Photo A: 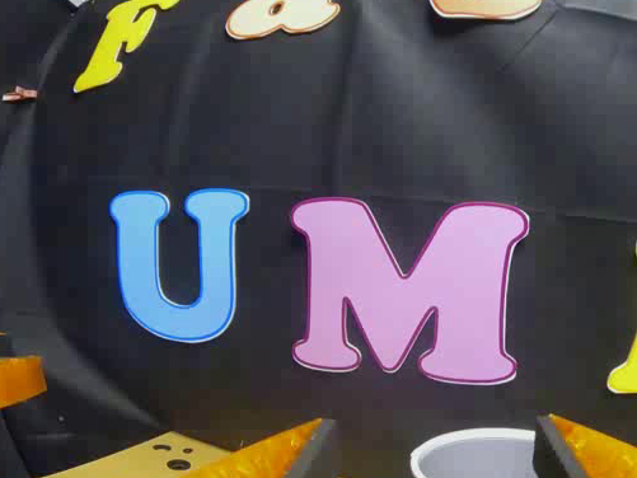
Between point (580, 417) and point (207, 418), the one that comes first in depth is point (580, 417).
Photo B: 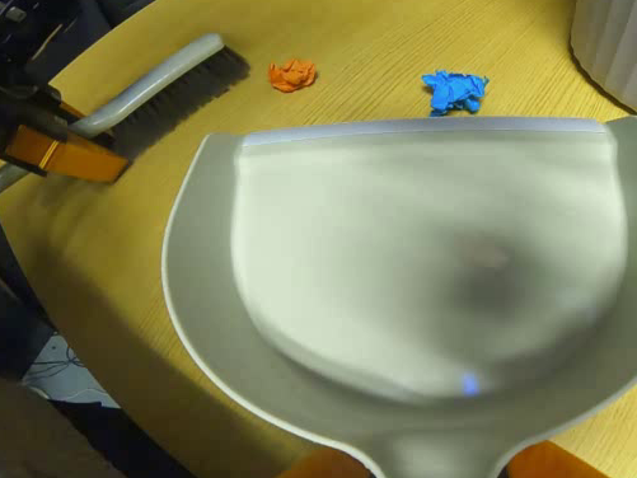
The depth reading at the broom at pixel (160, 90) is 12 inches.
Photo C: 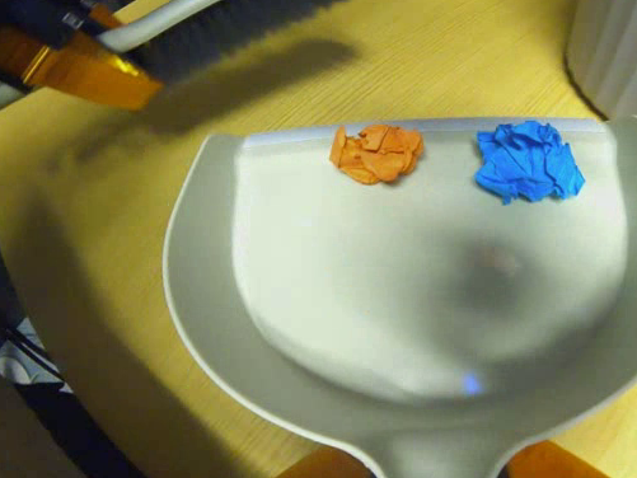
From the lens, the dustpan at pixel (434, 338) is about 6 inches away.
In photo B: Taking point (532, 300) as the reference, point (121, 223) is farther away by 7 inches.
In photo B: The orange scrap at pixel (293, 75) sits 12 inches from the camera.
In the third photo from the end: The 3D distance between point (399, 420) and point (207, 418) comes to 17 inches.
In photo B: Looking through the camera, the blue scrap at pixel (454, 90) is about 10 inches away.
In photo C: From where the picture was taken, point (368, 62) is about 12 inches away.
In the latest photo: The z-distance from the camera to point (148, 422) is 8 inches.
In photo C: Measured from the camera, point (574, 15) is 11 inches away.
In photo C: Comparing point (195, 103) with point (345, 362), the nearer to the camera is point (345, 362).
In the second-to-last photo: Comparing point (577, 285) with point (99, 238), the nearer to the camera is point (577, 285).
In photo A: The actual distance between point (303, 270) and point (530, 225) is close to 14 inches.
